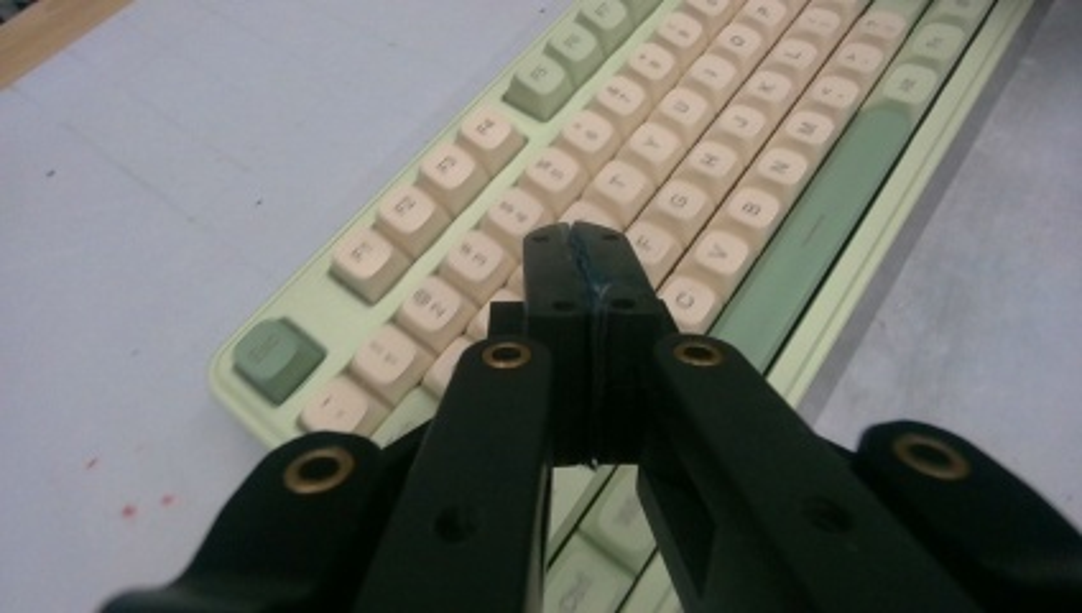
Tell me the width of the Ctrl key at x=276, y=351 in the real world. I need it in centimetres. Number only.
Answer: 1.9
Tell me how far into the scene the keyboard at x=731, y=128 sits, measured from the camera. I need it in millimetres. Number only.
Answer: 178
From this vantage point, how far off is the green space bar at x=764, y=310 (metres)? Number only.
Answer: 0.153
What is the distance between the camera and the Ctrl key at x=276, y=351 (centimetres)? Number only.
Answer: 15.0
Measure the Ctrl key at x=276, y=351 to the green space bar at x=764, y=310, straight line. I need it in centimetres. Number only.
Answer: 13.4
